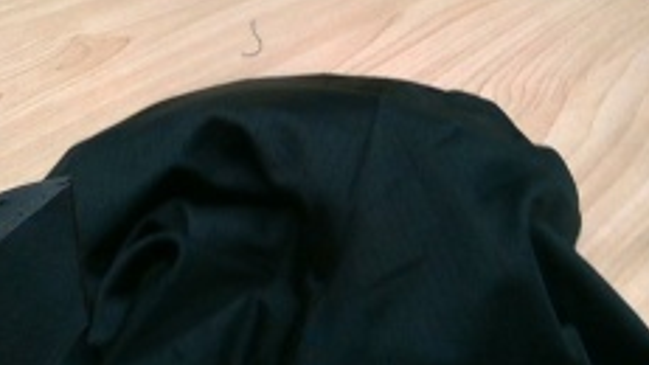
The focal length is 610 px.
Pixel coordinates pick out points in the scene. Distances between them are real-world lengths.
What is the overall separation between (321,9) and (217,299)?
213mm

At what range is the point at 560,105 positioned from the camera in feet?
0.995

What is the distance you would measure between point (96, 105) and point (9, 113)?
37 millimetres

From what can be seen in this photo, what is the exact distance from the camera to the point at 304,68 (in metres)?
0.304

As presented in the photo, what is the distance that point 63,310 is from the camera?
0.082 metres

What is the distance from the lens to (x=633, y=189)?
0.893ft

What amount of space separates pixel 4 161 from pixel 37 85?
4.7 centimetres

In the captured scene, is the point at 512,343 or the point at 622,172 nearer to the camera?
the point at 512,343

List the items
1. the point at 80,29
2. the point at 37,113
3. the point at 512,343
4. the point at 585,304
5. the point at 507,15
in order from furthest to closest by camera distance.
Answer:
1. the point at 507,15
2. the point at 80,29
3. the point at 37,113
4. the point at 585,304
5. the point at 512,343

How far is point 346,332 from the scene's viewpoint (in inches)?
5.98

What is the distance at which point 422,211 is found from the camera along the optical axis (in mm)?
161

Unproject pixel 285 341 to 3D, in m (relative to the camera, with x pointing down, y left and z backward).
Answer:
(0.043, 0.011, -0.166)

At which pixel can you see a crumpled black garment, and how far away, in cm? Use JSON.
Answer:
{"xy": [355, 223], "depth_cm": 16.1}

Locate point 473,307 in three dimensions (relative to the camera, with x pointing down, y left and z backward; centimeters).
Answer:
(3.0, -3.6, -15.0)

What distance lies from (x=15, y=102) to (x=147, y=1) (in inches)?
3.72

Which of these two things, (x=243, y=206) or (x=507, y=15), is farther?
(x=507, y=15)

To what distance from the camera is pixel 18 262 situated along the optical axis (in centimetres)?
7.3

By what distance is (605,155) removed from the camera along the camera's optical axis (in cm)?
28.4
